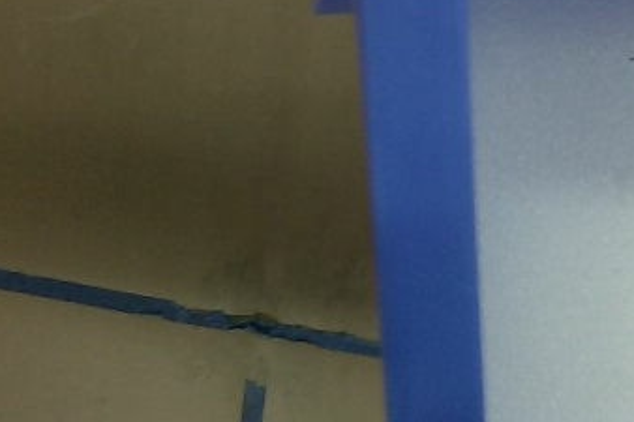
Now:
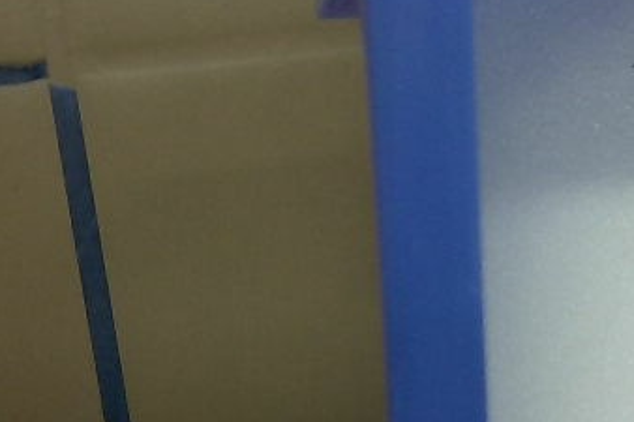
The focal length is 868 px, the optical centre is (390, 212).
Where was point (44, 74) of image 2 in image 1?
out of view
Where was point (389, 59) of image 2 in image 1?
moved
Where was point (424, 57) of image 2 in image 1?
moved
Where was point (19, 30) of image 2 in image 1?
out of view
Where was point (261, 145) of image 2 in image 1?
out of view
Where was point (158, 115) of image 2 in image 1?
out of view
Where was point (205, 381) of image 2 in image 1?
out of view
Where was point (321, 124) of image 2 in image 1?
out of view
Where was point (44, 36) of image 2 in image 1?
out of view
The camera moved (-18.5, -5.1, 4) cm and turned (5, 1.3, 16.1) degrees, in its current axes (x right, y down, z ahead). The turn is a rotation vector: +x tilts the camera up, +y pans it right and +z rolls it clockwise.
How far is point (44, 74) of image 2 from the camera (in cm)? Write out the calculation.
Same point in image 1: out of view, so can't triangulate
Estimated depth ≈ 33.3 cm
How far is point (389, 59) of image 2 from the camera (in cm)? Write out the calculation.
Same point in image 1: it moved, so can't triangulate
Estimated depth ≈ 10.2 cm
